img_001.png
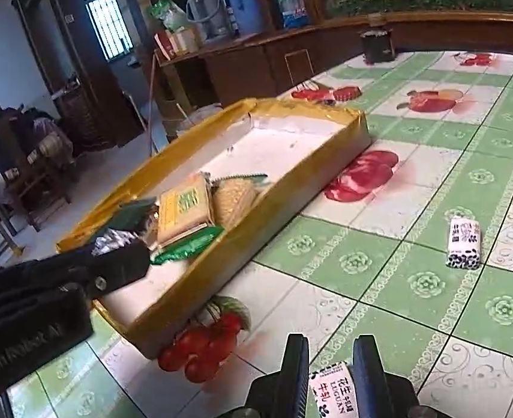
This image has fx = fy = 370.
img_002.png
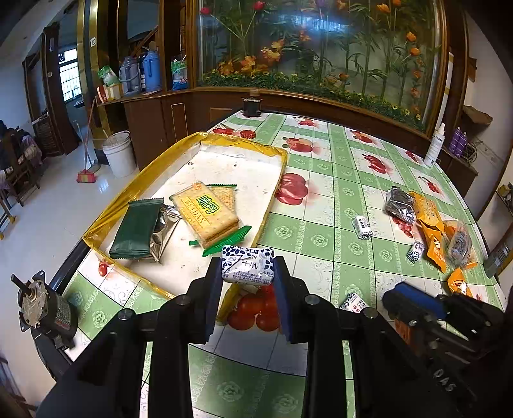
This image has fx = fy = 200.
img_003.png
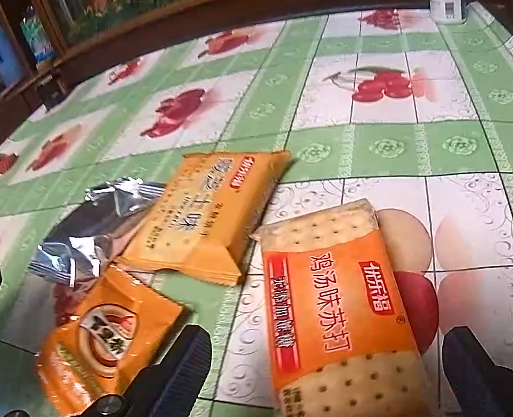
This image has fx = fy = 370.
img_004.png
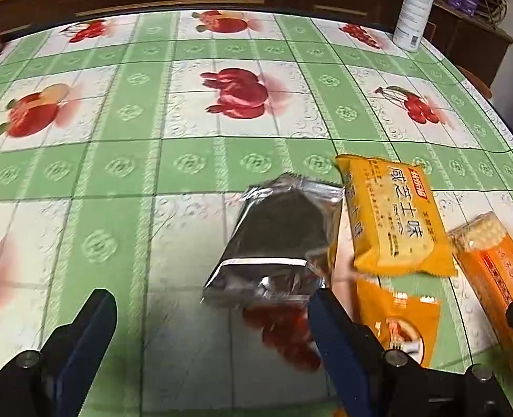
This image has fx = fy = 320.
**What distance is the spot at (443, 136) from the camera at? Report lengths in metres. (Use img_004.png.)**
approximately 0.30 m

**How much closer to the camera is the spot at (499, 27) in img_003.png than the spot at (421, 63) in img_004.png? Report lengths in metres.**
0.12 m

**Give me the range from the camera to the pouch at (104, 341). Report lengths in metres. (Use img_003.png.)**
approximately 0.17 m

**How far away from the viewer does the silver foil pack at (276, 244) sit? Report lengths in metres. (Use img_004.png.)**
approximately 0.17 m

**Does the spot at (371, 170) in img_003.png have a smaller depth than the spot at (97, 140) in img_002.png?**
yes

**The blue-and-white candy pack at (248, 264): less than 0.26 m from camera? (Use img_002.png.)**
yes

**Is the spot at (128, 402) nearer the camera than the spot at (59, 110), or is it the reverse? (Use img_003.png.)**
the spot at (128, 402)

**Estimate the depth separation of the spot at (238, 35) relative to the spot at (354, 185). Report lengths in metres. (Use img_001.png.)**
approximately 1.39 m

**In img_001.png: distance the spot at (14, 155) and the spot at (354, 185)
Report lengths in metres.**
approximately 3.16 m

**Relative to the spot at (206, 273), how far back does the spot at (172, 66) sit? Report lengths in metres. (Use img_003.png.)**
approximately 0.31 m

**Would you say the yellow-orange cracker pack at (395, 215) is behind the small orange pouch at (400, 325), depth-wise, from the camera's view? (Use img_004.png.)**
yes

